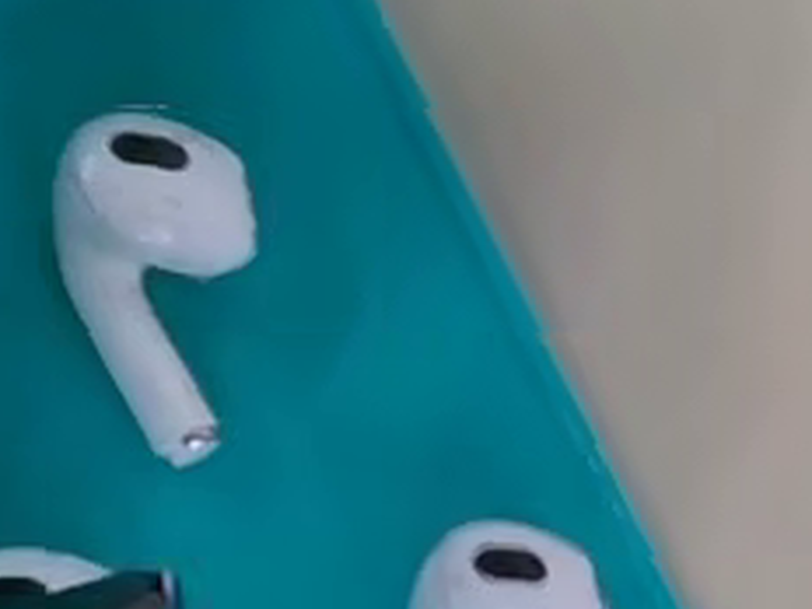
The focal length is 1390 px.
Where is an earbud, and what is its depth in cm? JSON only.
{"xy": [152, 194], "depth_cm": 15.9}
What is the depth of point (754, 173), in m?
0.188
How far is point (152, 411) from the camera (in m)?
0.168
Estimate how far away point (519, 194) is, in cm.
18.3
